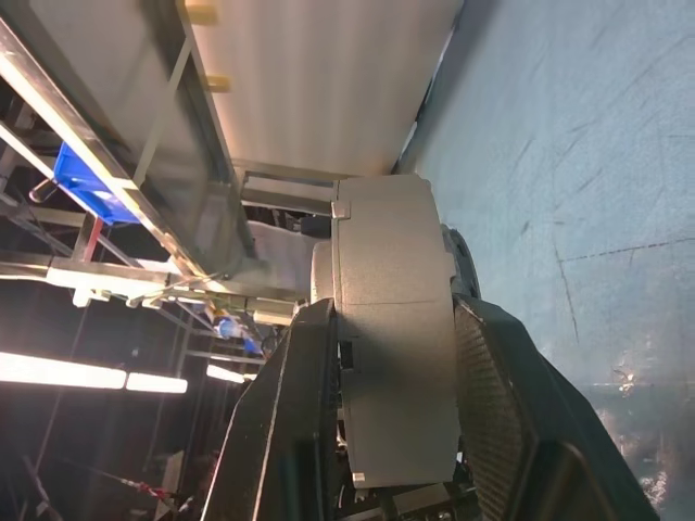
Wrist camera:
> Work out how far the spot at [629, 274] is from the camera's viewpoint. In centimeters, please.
I'd say 19.7 centimeters.
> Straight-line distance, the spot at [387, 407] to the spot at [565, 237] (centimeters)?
Somewhere around 20.7 centimeters.
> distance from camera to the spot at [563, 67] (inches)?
The spot at [563, 67] sits about 11.4 inches away.
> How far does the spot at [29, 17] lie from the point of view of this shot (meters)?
The camera is 0.343 meters from the spot at [29, 17].
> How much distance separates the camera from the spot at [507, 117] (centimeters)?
38.2 centimeters, roughly.
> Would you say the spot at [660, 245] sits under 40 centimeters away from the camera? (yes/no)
Yes
